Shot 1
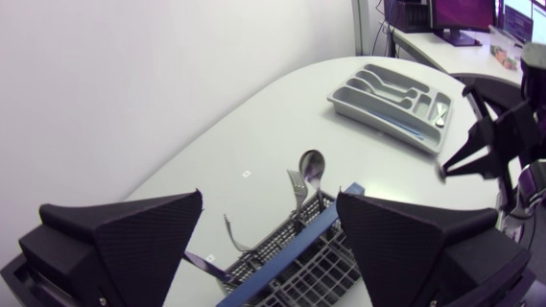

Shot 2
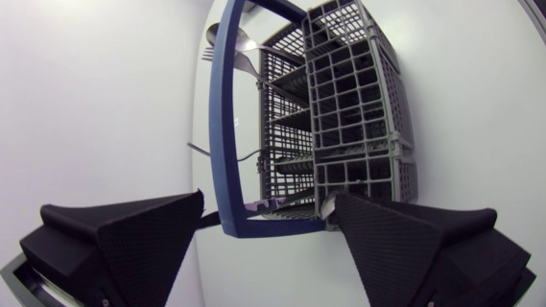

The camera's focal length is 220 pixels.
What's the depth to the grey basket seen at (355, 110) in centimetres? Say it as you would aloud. Seventeen centimetres.
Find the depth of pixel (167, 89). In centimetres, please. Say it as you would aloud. Sixty-eight centimetres.
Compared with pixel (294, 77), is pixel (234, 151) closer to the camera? Yes.
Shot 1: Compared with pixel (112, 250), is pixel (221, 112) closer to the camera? No.
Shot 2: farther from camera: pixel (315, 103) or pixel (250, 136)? Pixel (250, 136).
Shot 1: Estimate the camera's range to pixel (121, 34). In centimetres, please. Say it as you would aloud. Forty centimetres.
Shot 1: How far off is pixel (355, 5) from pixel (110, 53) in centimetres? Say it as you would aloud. Ninety-two centimetres.
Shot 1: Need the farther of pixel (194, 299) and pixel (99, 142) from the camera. Pixel (99, 142).
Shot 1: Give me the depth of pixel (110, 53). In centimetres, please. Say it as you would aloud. Forty-one centimetres.
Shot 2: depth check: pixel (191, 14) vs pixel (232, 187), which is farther Pixel (191, 14).
